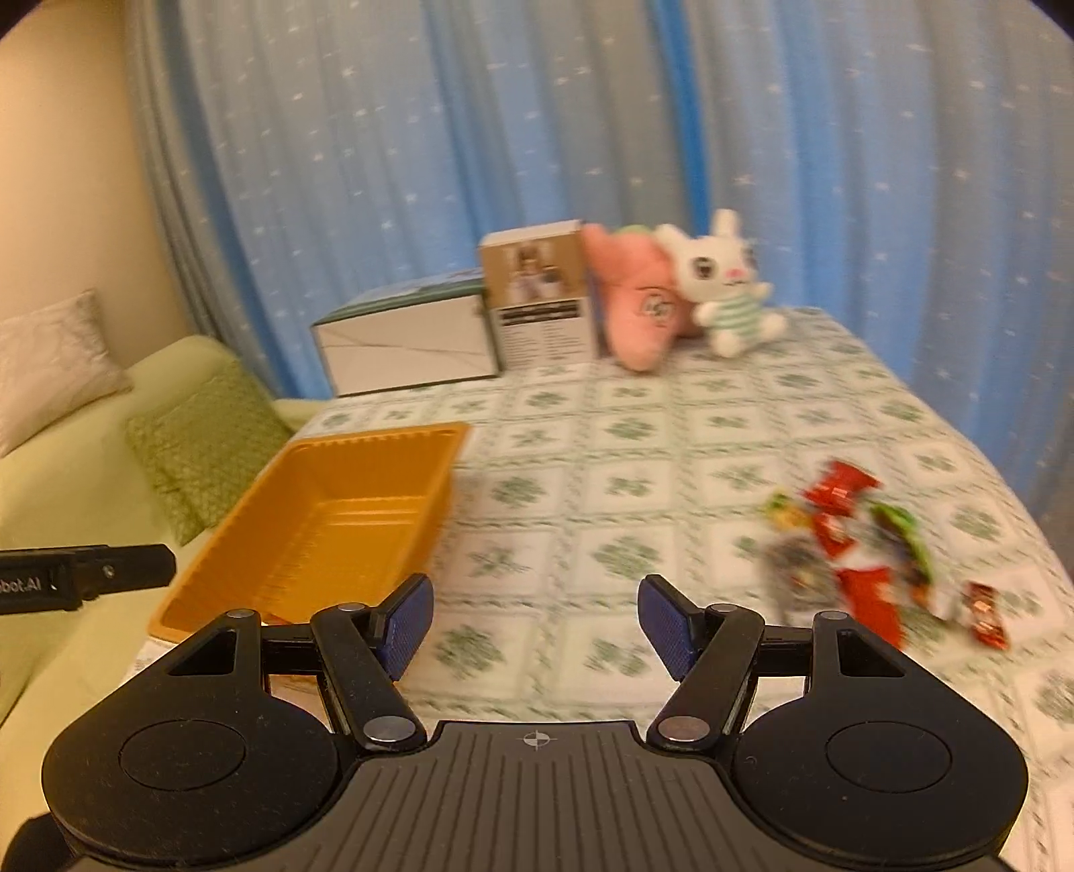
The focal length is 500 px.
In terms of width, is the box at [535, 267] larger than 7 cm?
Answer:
Yes
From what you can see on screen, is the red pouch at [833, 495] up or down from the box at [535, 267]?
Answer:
Down
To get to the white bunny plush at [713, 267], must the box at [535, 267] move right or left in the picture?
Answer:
Right
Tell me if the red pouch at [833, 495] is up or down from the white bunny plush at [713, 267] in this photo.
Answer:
Down
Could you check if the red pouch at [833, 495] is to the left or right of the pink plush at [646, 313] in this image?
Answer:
Right
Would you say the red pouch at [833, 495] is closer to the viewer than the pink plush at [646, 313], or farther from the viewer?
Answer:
Closer
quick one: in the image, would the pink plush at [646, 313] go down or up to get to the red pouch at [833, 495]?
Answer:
Down
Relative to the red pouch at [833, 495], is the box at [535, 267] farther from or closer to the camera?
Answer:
Farther
